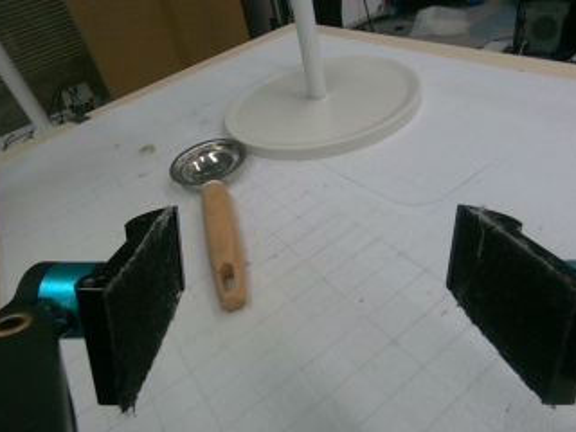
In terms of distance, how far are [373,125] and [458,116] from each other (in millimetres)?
77

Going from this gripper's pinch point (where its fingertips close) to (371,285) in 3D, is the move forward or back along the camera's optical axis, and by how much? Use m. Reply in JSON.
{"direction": "forward", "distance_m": 0.121}

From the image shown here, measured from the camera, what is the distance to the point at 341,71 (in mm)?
459

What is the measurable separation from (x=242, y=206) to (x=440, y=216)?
14.9cm

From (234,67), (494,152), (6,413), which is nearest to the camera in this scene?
(6,413)

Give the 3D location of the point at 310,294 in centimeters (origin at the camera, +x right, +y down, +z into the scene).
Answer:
(1.3, 4.7, 23.8)

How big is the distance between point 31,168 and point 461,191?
479 millimetres

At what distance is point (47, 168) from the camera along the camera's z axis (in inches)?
18.00

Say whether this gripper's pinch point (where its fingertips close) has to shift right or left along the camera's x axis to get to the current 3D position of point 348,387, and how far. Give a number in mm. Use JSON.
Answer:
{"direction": "right", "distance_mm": 24}

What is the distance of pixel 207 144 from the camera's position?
38.1 centimetres

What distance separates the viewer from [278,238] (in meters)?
0.28

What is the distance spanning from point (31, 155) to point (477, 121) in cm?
52.4

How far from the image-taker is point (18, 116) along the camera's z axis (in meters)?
2.10

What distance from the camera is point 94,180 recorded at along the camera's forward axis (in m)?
0.41

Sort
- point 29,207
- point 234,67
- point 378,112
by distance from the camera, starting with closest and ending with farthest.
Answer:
1. point 378,112
2. point 29,207
3. point 234,67

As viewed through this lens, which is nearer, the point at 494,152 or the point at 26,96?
the point at 494,152

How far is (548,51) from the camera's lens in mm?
1409

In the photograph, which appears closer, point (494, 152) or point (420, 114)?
point (494, 152)

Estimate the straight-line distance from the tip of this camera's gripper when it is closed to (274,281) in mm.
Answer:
144

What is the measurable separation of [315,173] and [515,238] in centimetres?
25.6

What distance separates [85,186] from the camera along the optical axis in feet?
1.32

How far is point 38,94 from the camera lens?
1953 mm

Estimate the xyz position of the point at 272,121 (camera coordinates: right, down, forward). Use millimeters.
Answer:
(-16, -96, 398)

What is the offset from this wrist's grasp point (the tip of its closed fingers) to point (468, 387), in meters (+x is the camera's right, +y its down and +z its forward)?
(0.077, 0.072, 0.067)

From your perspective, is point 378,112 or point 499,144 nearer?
point 499,144

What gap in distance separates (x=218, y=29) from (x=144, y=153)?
1.68 m

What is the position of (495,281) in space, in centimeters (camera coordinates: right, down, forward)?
(4.5, 1.4, 8.6)
